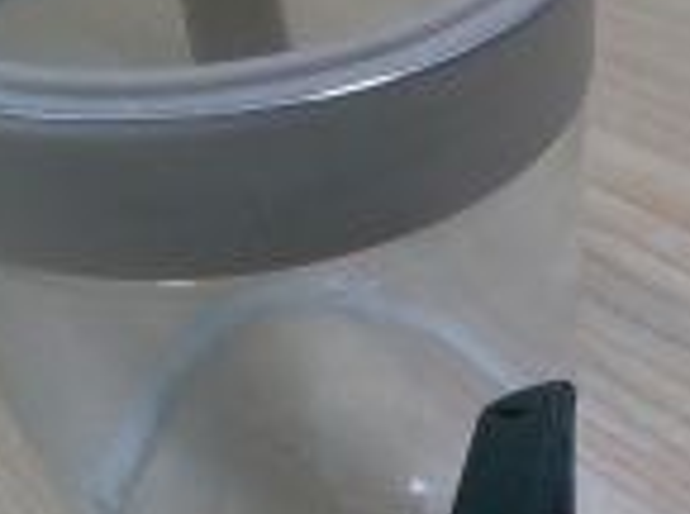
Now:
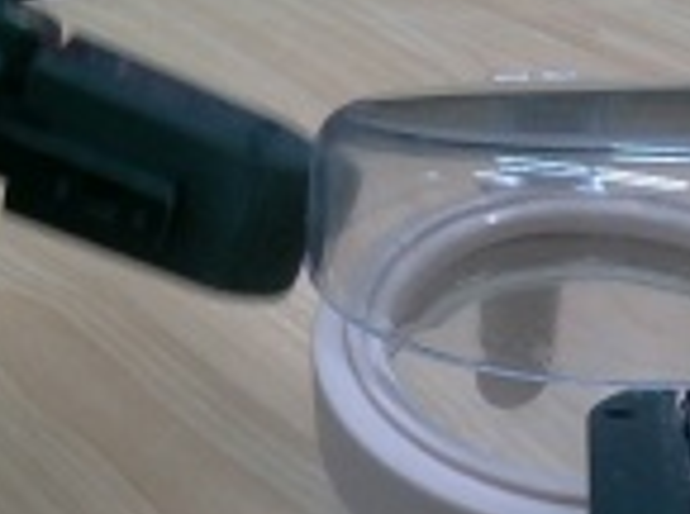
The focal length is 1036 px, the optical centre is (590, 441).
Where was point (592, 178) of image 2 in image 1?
out of view
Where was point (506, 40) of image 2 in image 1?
out of view
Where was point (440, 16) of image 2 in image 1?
out of view
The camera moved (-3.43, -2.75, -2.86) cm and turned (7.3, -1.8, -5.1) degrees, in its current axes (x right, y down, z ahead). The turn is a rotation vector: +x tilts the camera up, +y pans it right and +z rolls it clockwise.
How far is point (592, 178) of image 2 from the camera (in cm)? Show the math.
Same point in image 1: out of view, so can't triangulate
Estimated depth ≈ 10.0 cm
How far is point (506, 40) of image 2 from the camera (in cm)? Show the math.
Same point in image 1: out of view, so can't triangulate
Estimated depth ≈ 44.2 cm
